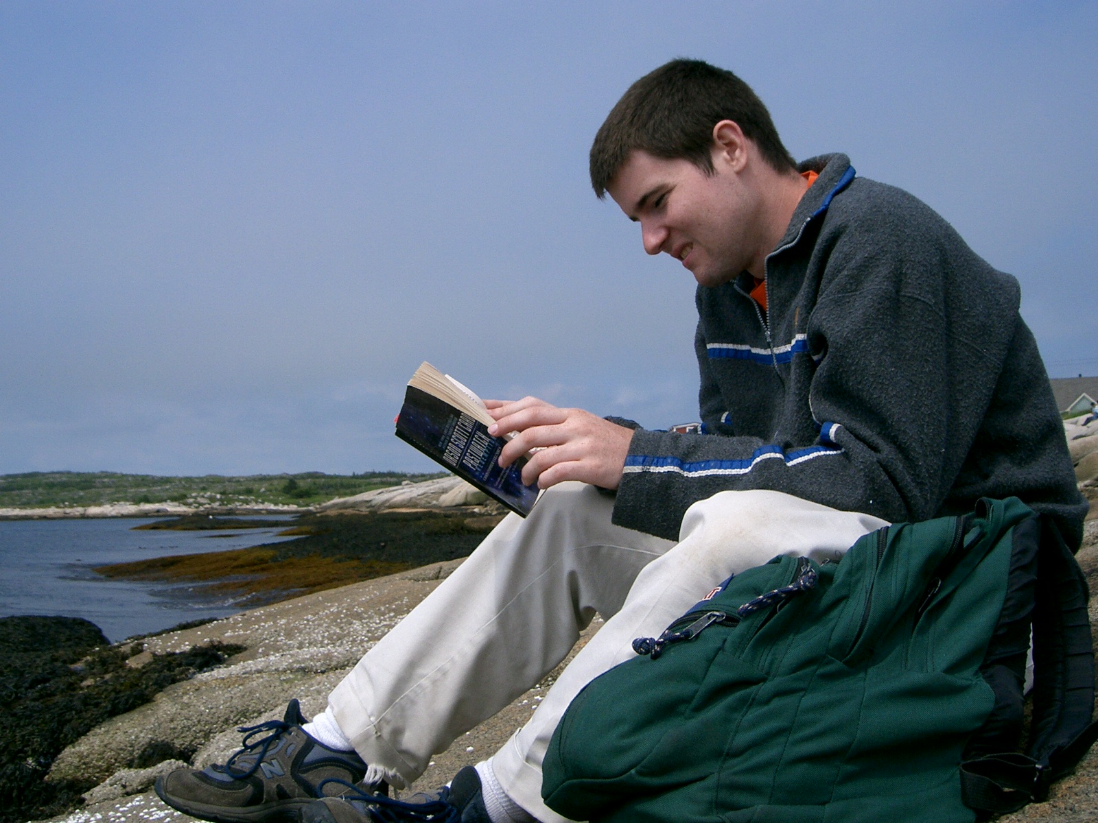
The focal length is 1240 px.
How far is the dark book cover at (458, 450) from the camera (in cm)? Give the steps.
Endpoints: (402, 405), (537, 493)
Actual span ≈ 17.5 cm
Span in pixels = √((537 − 402)² + (493 − 405)²) = 161 px
Distance = focal length × actual span / span in pixels = 1240 × 17.5 / 161 = 134.8 cm
